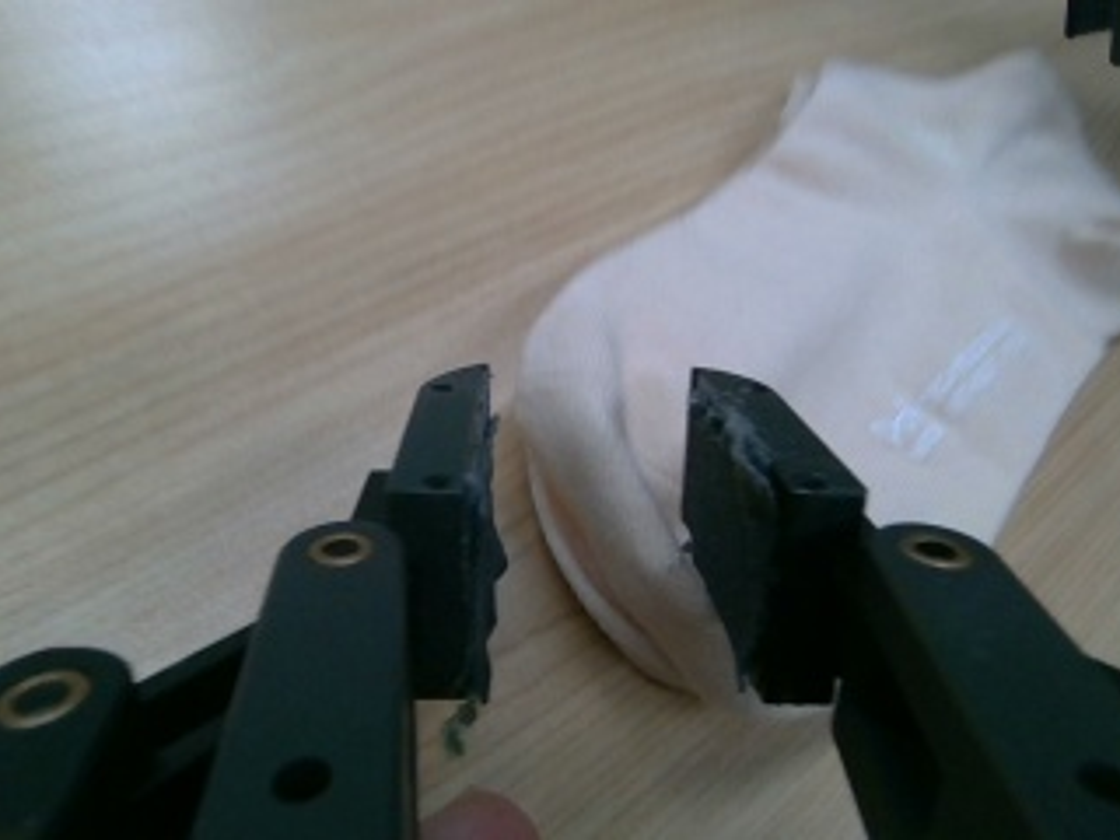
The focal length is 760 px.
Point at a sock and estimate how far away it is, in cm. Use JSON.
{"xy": [915, 271], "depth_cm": 17.1}
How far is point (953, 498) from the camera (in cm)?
13.6
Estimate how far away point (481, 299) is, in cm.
14.7
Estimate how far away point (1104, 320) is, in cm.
17.9
